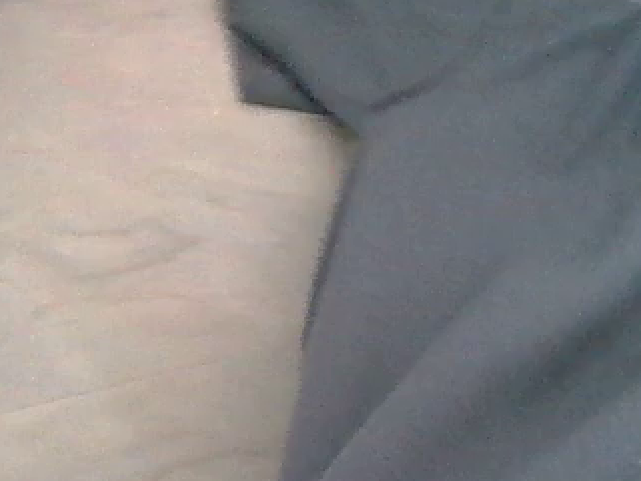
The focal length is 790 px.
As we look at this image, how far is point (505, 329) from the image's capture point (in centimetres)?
31.8

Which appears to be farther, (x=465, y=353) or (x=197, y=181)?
(x=197, y=181)

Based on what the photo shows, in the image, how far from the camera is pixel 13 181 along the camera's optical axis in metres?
0.396

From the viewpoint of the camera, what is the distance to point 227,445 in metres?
0.319

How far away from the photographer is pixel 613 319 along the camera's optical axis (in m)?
0.342

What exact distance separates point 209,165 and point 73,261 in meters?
0.093

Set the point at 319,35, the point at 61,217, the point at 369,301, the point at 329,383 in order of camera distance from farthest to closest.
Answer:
the point at 319,35 → the point at 61,217 → the point at 369,301 → the point at 329,383

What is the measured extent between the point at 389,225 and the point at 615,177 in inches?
5.11

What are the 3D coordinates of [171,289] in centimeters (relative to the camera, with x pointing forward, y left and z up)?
(36.6, 7.0, -2.3)

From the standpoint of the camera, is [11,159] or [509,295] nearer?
[509,295]

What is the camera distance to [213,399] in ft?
1.088

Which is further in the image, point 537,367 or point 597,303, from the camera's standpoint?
point 597,303

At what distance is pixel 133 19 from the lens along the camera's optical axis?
492mm

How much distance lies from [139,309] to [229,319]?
1.65 inches

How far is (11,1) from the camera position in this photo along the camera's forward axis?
0.489 metres

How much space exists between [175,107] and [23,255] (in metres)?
0.129

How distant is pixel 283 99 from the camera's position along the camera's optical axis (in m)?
0.458

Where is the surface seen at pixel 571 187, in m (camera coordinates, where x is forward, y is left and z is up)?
(0.405, -0.124, 0.025)

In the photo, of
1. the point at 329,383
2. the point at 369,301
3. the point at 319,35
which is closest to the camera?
the point at 329,383

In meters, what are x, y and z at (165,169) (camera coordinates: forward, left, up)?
(0.415, 0.082, 0.037)

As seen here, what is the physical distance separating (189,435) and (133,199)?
13.5cm

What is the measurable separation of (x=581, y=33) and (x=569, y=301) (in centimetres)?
21.6

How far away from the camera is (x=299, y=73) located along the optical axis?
46.2cm
